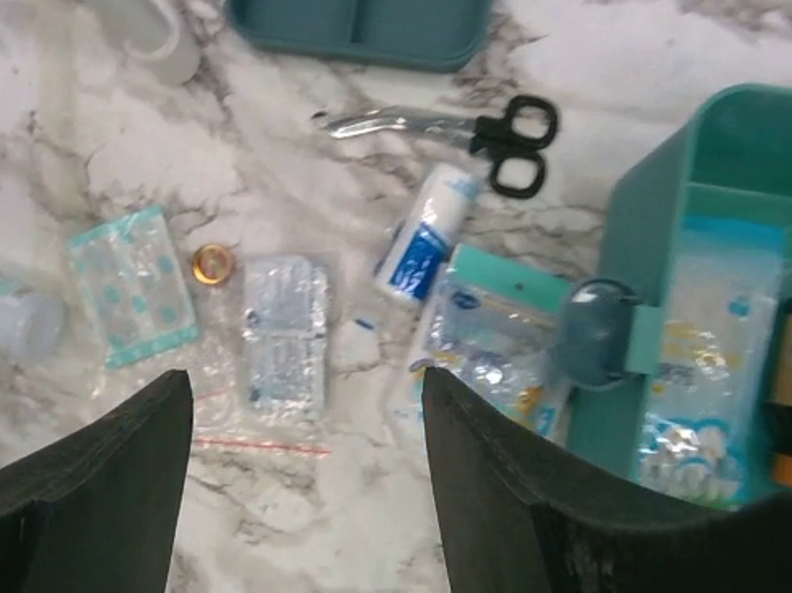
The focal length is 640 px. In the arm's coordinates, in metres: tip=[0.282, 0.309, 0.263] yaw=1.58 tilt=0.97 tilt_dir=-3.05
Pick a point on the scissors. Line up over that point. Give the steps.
Scissors: at (495, 137)
Spot straight below the gripper: (370, 369)
Gap right in the image ≈ 0.077 m
Gap up in the image ≈ 0.138 m
Image right, in the arm's axes = (cos(yaw), sin(yaw)) = (cos(1.58), sin(1.58)) = (-0.009, 1.000)
Image up, in the arm's axes = (-sin(yaw), cos(yaw)) = (-1.000, -0.009)
Move = gap right × image right + gap up × image up = 0.077 × (-0.009, 1.000) + 0.138 × (-1.000, -0.009) = (-0.139, 0.076) m
Goal = tip + move = (0.282, 0.309) + (-0.139, 0.076) = (0.143, 0.385) m
Distance to move = √((-0.139)² + 0.076²) = 0.158 m
Lined up before moving (within 0.02 m)? 0.158 ≥ 0.02, so no
